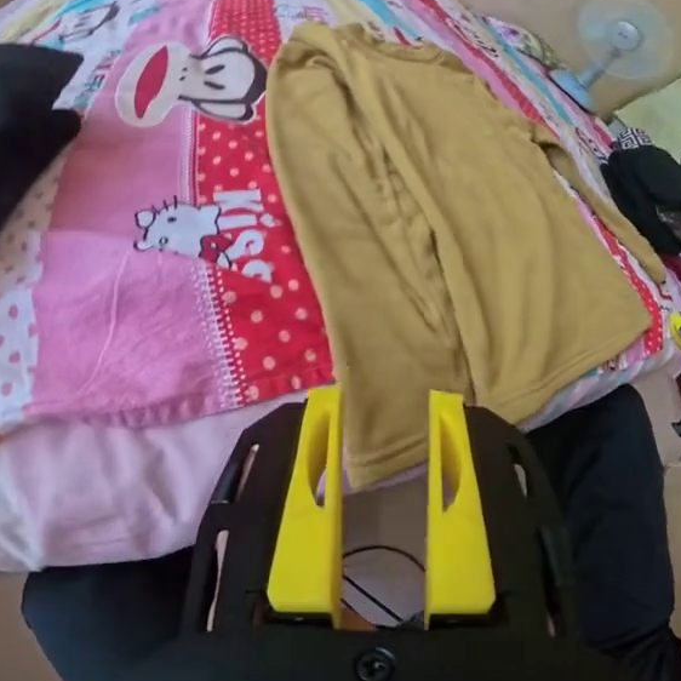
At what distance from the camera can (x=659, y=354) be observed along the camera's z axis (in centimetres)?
50.2

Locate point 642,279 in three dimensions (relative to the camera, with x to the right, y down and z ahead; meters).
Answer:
(0.660, -0.170, 0.573)

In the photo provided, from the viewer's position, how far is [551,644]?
3.5 cm

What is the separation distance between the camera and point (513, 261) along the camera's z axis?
37.3 centimetres

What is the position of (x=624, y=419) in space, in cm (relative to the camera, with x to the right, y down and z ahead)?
(46.8, 11.4, 42.8)

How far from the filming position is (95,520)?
0.171m

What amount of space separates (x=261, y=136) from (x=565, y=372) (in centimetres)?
42.6

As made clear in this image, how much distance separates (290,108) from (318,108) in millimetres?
34

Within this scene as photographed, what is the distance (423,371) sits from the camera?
264mm

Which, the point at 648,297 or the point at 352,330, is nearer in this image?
the point at 352,330

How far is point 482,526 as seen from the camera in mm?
66

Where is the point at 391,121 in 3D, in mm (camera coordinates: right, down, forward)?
(53, -268, 373)

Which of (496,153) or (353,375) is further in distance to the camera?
(496,153)

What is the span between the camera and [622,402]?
0.449 m

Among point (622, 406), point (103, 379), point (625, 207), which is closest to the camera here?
point (103, 379)

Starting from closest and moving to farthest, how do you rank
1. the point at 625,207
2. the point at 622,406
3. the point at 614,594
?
the point at 614,594, the point at 622,406, the point at 625,207

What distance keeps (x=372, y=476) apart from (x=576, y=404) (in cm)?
36.5

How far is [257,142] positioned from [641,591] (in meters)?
0.716

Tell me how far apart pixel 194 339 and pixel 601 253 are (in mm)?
655

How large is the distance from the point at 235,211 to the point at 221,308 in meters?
0.102

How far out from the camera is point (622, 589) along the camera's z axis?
10.43 inches

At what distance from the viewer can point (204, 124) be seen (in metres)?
0.309

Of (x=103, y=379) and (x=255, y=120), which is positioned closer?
(x=103, y=379)
